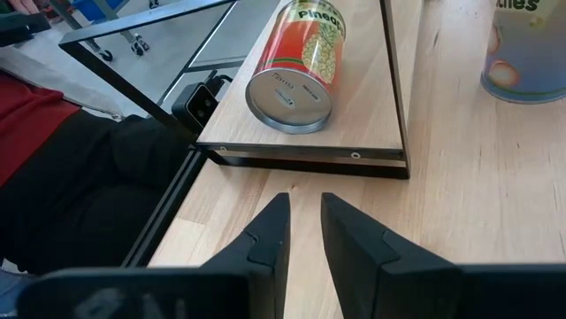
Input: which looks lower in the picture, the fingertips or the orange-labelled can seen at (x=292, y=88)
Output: The fingertips.
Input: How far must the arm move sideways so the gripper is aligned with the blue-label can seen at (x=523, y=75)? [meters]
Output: 0.176 m to the right.
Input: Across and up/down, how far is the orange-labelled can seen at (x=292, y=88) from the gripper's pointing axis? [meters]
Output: 0.003 m to the left, 0.029 m up.
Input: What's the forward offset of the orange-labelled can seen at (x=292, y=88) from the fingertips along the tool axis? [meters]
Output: 0.137 m.
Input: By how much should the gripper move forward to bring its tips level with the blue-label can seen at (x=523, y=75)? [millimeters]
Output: 133 mm.
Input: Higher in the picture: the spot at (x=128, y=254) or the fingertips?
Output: The fingertips.
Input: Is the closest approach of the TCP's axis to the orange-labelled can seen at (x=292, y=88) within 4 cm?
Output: Yes.
